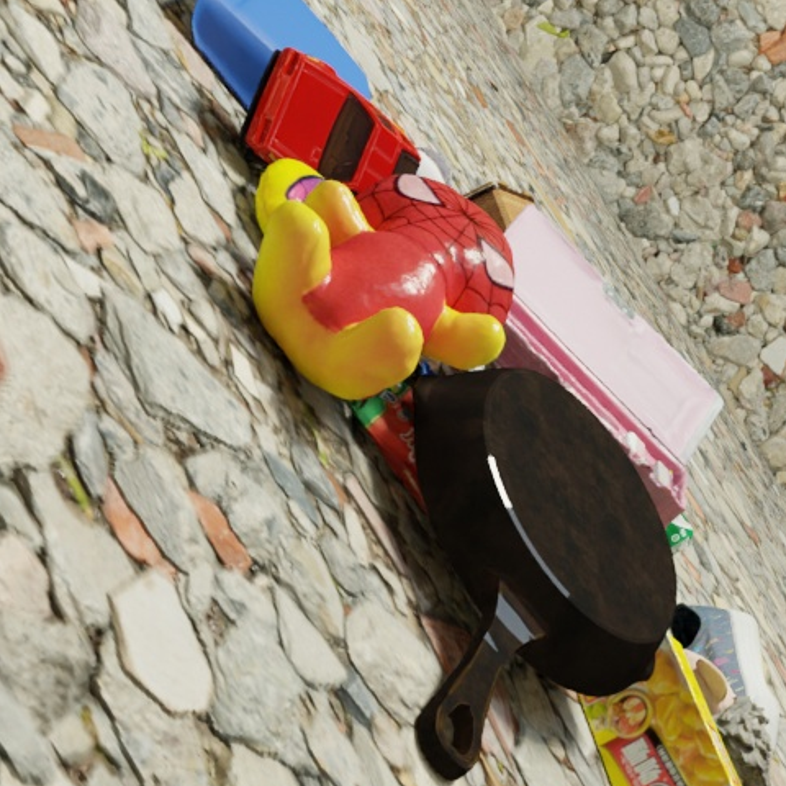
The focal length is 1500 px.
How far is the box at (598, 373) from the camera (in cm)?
113.7
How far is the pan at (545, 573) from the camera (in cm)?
89.2
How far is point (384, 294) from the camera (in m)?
0.875
